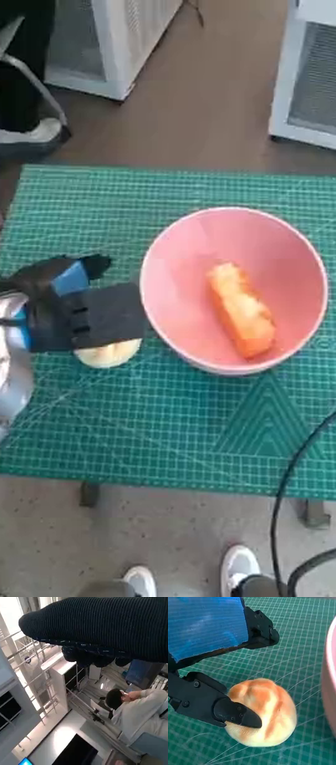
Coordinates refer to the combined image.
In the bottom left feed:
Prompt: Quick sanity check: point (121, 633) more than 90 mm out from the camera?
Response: No.

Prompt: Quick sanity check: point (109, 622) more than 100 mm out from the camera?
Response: No.

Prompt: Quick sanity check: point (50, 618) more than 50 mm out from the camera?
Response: Yes.

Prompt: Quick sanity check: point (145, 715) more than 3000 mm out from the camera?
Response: No.

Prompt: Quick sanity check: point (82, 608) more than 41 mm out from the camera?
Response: Yes.

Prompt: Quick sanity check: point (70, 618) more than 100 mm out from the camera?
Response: No.

